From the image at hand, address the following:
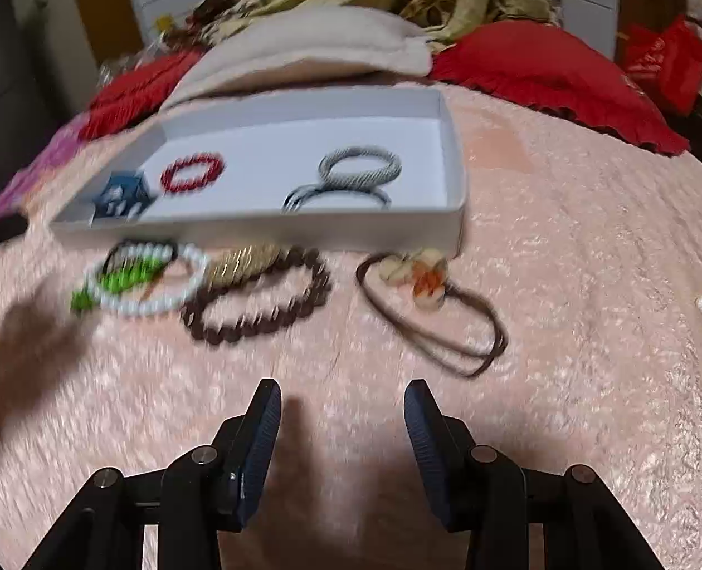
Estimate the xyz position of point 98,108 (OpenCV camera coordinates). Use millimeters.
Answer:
(-482, -354, 469)

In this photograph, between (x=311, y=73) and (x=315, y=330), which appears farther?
(x=311, y=73)

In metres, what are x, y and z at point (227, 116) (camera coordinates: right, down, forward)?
(-0.138, -0.194, 0.340)

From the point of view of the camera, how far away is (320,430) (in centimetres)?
12.4

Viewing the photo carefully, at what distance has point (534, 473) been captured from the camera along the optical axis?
6.8cm

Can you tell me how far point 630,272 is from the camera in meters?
0.160

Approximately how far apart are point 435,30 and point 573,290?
3.116 feet

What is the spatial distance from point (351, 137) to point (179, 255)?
0.181 metres

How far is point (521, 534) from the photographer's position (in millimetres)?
47

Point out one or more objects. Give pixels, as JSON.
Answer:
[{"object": "brown bead bracelet", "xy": [256, 305]}]

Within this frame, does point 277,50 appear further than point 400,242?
Yes

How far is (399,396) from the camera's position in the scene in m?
0.131

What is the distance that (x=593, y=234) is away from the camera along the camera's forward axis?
18.3 cm

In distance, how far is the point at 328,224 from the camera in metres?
0.174

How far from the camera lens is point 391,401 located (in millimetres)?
130

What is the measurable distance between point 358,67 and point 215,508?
1.512 ft

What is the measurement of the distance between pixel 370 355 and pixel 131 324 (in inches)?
5.47

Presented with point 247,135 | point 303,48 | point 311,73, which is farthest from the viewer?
point 311,73
